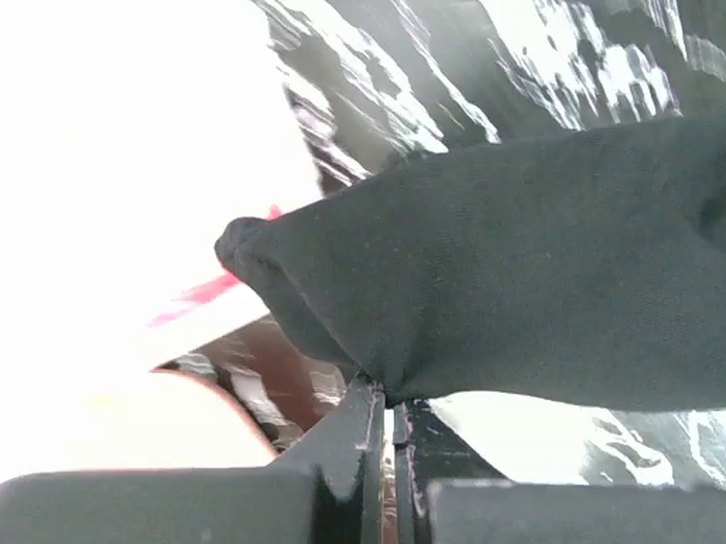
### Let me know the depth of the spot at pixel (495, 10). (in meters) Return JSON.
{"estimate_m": 0.401}

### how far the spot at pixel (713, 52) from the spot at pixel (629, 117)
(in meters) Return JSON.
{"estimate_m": 0.066}

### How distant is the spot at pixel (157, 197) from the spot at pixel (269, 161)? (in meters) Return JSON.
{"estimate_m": 0.089}

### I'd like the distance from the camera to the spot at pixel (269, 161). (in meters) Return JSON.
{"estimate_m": 0.396}

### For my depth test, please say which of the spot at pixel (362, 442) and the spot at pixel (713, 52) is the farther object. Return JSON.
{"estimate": "spot at pixel (713, 52)"}

